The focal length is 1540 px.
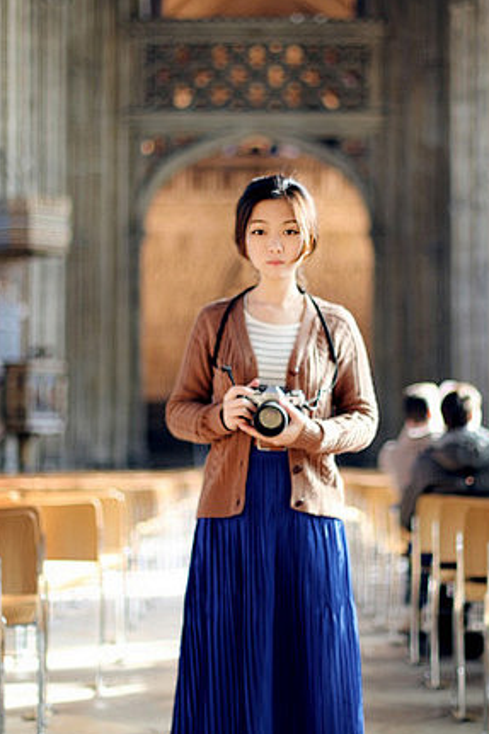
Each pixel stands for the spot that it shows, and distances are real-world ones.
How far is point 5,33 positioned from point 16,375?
20.8 feet

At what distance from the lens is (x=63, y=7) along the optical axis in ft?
84.7

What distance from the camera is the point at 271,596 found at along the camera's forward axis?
12.4 feet

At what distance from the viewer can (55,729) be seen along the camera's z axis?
6.35 meters

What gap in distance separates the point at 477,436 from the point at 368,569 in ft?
20.5

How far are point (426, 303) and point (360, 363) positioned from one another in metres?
22.4

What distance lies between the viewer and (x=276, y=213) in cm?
393

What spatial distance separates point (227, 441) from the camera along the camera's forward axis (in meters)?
3.87

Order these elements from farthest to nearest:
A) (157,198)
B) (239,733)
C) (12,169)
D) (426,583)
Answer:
(157,198) > (12,169) > (426,583) > (239,733)

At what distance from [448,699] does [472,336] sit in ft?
60.4

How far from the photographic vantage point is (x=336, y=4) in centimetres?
4198

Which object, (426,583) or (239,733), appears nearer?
(239,733)

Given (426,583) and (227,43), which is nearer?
(426,583)

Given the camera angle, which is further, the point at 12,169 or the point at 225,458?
the point at 12,169

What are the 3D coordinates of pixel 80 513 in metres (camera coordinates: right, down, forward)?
(-0.74, 0.66, 6.97)

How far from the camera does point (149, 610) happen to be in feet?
36.7

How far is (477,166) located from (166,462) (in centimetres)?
832

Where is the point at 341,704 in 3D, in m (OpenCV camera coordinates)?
(0.24, 0.83, 3.77)

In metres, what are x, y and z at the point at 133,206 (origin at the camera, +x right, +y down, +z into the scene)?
(-1.92, -2.77, 26.63)

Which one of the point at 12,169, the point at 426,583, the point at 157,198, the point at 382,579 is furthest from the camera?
the point at 157,198

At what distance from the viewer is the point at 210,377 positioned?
13.2ft

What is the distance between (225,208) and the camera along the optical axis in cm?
3623

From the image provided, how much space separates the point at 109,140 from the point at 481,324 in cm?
715
